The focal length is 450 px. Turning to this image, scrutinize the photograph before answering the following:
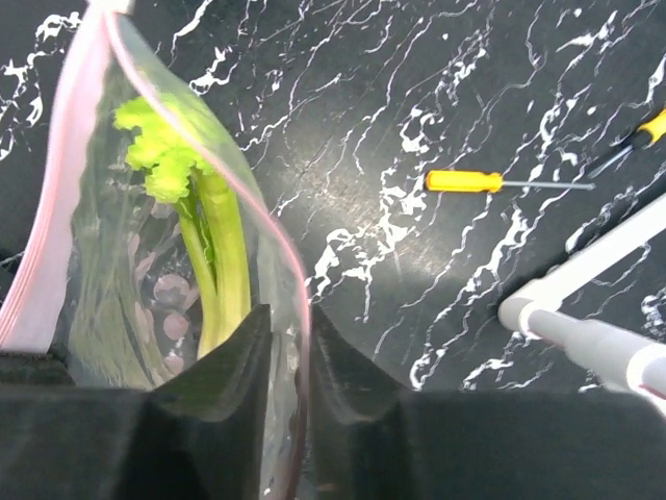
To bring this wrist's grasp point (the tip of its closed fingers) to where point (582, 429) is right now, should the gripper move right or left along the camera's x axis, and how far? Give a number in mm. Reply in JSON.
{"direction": "right", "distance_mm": 33}

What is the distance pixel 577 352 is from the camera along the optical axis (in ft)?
1.060

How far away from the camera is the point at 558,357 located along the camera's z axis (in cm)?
46.0

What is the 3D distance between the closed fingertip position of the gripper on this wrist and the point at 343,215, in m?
0.282

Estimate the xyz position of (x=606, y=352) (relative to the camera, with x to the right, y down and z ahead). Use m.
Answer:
(0.169, 0.064, 0.295)

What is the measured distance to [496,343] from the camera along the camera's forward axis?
45.1 centimetres

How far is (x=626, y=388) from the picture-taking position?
0.280 meters

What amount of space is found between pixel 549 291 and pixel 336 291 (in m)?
0.191

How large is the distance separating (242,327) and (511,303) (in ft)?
1.172

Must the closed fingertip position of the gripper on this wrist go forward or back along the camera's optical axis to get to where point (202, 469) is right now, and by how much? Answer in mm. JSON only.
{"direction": "back", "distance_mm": 97}

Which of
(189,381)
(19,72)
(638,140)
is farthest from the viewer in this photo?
(638,140)

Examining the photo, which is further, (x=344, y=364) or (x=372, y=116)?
(x=372, y=116)

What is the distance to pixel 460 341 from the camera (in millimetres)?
446

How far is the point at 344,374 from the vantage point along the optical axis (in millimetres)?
88

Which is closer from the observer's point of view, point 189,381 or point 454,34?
point 189,381

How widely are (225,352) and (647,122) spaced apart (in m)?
0.500

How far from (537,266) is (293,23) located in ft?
1.057

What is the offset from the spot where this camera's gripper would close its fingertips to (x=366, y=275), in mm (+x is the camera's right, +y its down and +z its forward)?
(46, 4, 282)

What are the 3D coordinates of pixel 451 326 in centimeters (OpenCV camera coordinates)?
(11.2, 7.3, 44.4)

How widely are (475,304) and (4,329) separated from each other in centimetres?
40.4

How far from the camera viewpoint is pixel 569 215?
1.480 feet

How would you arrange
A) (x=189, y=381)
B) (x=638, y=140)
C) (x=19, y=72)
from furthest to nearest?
(x=638, y=140)
(x=19, y=72)
(x=189, y=381)

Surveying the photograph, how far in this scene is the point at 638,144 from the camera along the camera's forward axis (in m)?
0.438

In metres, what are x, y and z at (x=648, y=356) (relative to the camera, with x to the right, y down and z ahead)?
(0.180, 0.061, 0.273)

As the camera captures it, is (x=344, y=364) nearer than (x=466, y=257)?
Yes

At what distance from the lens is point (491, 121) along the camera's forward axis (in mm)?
435

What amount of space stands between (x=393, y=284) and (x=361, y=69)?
0.660 feet
